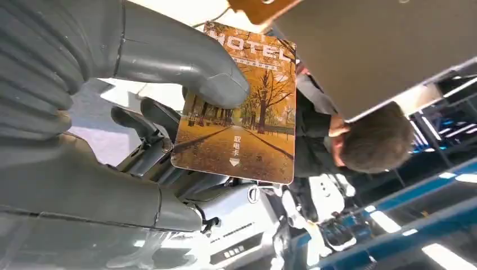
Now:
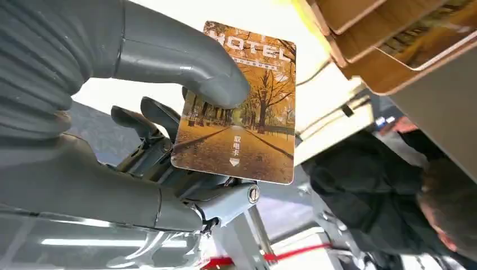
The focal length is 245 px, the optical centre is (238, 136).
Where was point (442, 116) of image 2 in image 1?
[319, 55]
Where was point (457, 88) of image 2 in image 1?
[330, 33]
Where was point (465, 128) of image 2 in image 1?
[331, 64]
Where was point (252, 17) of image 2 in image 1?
out of view
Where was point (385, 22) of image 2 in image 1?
out of view
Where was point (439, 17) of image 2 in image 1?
out of view
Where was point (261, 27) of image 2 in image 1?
out of view
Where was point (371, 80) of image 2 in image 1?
[251, 15]
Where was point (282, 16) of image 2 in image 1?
out of view
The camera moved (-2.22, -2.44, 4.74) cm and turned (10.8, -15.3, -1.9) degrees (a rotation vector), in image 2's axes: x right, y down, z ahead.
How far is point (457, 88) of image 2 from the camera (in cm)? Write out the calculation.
In image 1: (330, 33)
Lens distortion: small
Without the rotation = (330, 33) rotated by (-10.8, 15.3, 1.9) degrees = (409, 78)
Shift in x = 409 - 457 = -48 px
Pixels from centre = 409 - 238 = 171 px
Depth = (focal length * move right - pixels from centre * move ahead) / shift = (245 * (-2.22) - 171 * 4.74) / (-48) = (-543.9 - 810.54) / (-48) = -1354.44 / (-48) = 28.2 cm
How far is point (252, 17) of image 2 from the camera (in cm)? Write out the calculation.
In image 1: out of view, so can't triangulate
Depth by eye ≈ 29.0 cm
